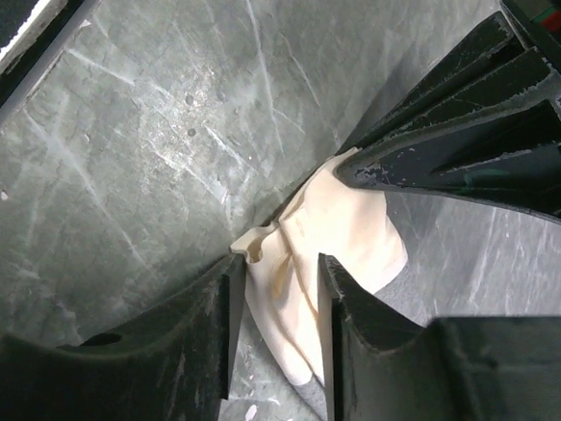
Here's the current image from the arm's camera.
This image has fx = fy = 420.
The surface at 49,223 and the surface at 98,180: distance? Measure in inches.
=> about 0.6 inches
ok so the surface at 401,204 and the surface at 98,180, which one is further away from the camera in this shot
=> the surface at 401,204
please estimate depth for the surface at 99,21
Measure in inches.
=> about 4.2 inches
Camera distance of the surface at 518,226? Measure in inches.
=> about 13.7 inches
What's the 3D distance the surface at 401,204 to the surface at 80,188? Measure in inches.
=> about 6.3 inches
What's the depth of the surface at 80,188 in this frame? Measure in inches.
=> about 4.5 inches
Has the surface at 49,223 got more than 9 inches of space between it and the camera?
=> no
